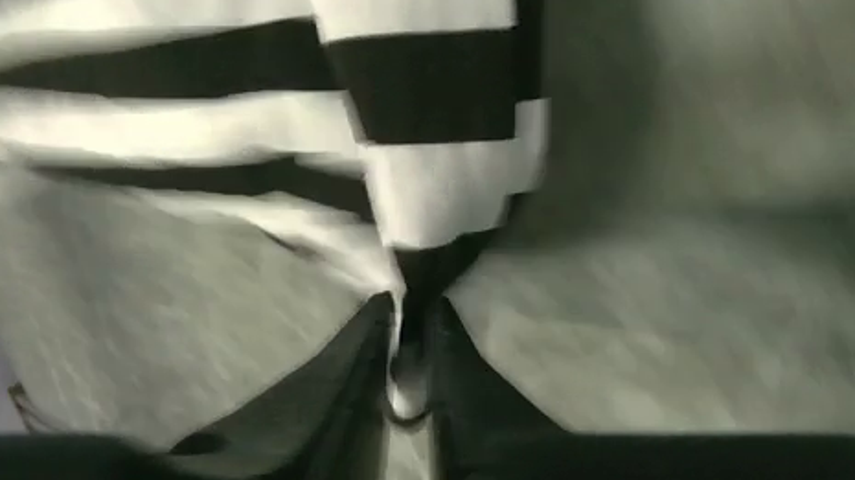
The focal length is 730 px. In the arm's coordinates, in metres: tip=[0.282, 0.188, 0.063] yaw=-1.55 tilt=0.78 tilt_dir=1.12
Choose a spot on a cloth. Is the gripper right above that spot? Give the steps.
Cloth: at (249, 2)
Spot straight below the gripper: (426, 298)
Error right in the image ≈ -0.083 m
Error up in the image ≈ 0.044 m
Image right, in the arm's axes = (cos(yaw), sin(yaw)) = (cos(-1.55), sin(-1.55)) = (0.021, -1.000)
Image up, in the arm's axes = (-sin(yaw), cos(yaw)) = (1.000, 0.021)
Move = error right × image right + error up × image up = -0.083 × (0.021, -1.000) + 0.044 × (1.000, 0.021) = (0.042, 0.084) m
New position = tip + move = (0.282, 0.188) + (0.042, 0.084) = (0.324, 0.272) m
Distance to move = √(0.042² + 0.084²) = 0.094 m
Lined up (within 0.02 m)? 0.094 ≥ 0.02, so no
